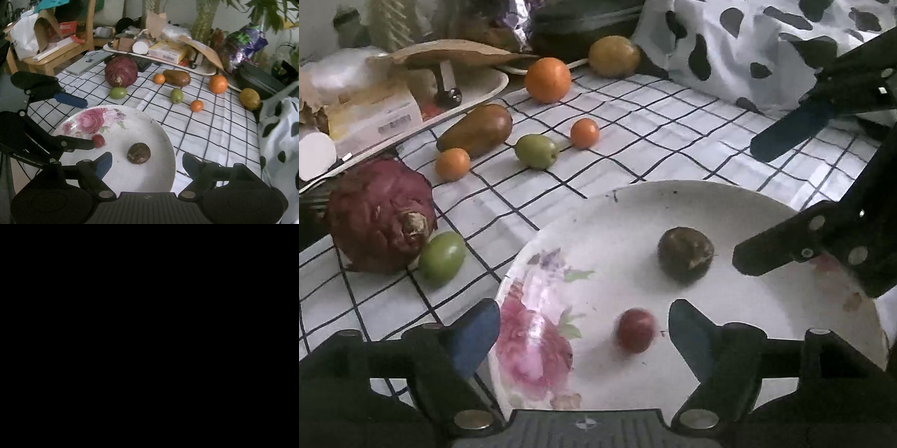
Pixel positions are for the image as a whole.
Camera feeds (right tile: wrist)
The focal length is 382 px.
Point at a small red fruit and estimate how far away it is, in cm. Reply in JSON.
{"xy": [635, 329], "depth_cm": 18.1}
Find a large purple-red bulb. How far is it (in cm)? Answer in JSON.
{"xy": [380, 215], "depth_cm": 21.0}
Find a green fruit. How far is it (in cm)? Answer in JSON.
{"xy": [442, 257], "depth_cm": 22.9}
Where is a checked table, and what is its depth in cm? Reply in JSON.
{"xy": [639, 135], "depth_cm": 35.2}
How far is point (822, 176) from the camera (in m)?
0.288
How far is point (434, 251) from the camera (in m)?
0.229
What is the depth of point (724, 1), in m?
0.431
